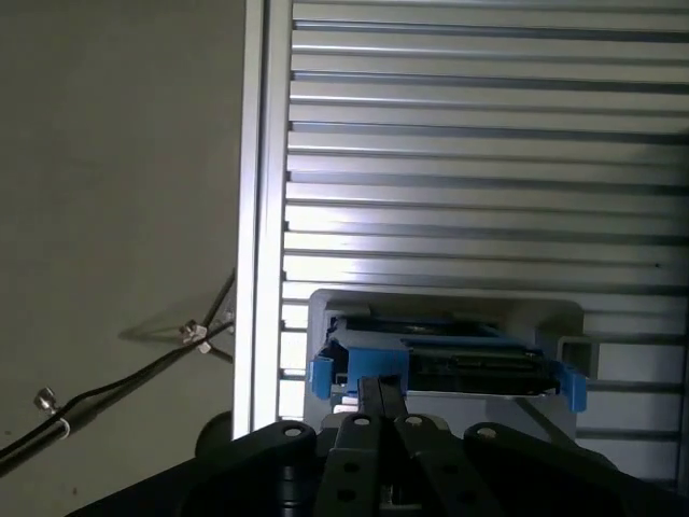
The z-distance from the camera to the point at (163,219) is 126 cm.
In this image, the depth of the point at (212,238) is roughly 125 cm.
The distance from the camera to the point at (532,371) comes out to 20 cm.
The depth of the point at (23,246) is 129 cm.
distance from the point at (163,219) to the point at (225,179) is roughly 22 cm
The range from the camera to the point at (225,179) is 125 cm.
